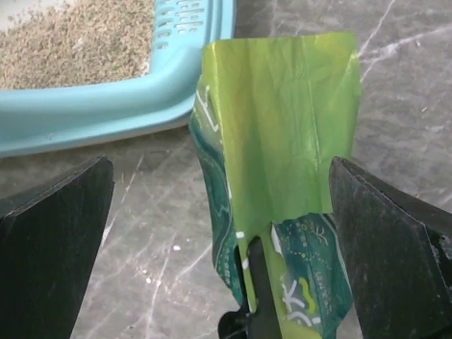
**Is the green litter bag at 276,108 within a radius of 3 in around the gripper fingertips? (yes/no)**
no

